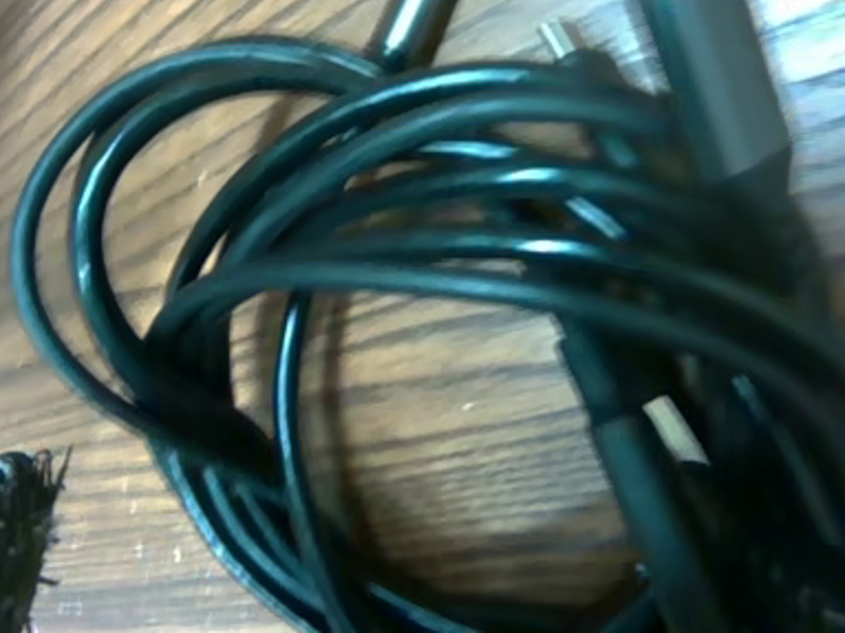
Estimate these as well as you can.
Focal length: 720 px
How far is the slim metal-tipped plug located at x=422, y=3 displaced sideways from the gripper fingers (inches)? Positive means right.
0.4

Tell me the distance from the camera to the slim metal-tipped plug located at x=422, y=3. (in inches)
5.0

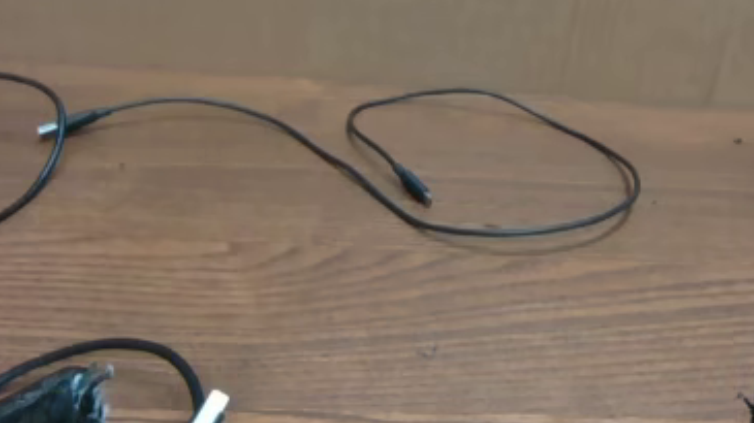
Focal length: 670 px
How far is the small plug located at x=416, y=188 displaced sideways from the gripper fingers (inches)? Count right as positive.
-0.6

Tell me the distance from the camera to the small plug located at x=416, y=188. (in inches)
17.9

